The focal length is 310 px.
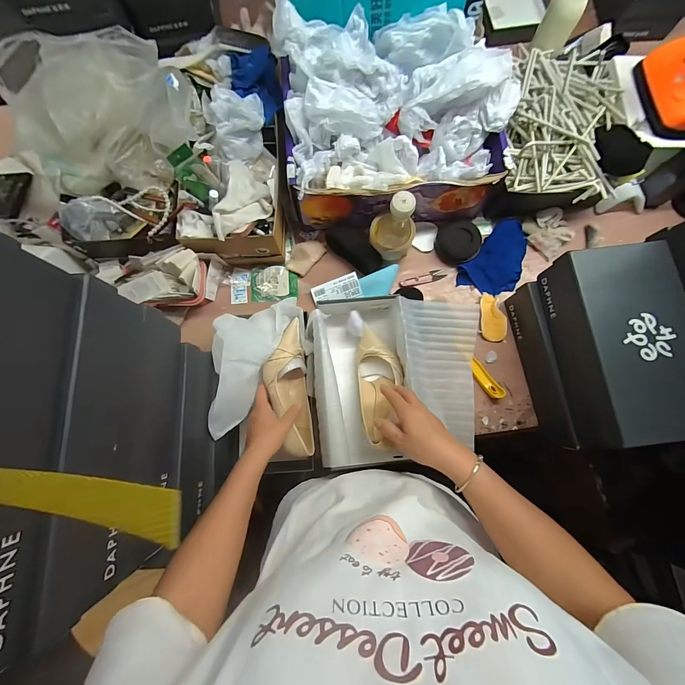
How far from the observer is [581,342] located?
49.2 cm

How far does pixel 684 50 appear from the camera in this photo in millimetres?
568

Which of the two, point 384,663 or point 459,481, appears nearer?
point 384,663

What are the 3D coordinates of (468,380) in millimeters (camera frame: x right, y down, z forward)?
(238, 72, 595)

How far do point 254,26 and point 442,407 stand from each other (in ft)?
3.172

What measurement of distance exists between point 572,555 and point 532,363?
1.169 ft

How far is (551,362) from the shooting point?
0.553 m

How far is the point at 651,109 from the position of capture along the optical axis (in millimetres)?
602

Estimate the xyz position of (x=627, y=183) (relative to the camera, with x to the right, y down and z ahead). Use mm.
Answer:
(547, -305, 603)

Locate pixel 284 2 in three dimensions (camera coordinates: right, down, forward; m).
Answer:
(-0.093, -0.546, 0.504)

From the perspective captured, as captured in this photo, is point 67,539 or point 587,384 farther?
point 587,384

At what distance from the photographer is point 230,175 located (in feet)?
1.920

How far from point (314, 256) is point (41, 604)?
606 millimetres

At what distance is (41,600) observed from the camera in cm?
23.7

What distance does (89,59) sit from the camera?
1.714ft

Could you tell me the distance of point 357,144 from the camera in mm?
562

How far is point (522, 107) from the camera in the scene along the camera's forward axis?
23.59 inches

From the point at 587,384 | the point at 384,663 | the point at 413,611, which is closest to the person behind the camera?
the point at 384,663

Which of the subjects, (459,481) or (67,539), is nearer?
(67,539)

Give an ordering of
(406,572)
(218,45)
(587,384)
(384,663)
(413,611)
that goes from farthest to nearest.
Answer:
(218,45), (587,384), (406,572), (413,611), (384,663)

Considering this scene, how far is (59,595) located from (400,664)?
26.9cm

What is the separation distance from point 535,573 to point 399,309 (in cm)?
40.3

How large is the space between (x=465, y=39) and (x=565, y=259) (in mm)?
418
